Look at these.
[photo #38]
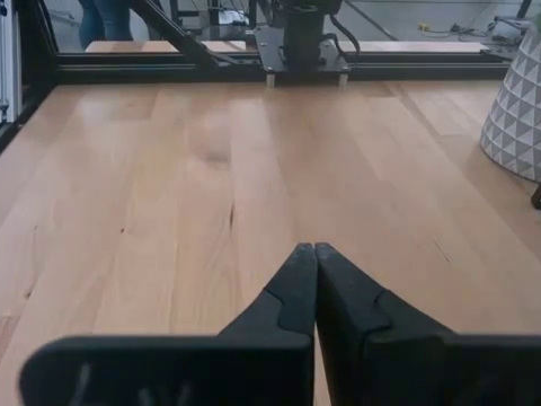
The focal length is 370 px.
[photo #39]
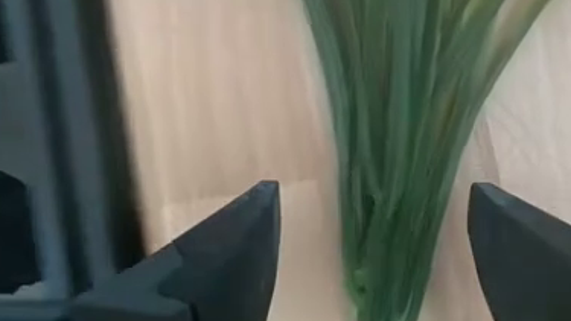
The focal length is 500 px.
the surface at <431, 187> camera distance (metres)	0.12
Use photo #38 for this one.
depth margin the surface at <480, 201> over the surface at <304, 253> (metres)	0.24
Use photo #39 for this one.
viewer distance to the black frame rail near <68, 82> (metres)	0.13
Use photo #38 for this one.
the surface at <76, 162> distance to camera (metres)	0.36
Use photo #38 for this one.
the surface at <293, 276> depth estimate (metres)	0.08
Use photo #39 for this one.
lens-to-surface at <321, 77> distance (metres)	0.13
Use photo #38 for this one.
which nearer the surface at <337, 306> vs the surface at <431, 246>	surface at <337, 306>
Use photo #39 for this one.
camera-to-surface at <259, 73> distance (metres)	0.13
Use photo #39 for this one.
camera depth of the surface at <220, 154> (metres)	0.13
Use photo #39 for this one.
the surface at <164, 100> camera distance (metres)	0.14
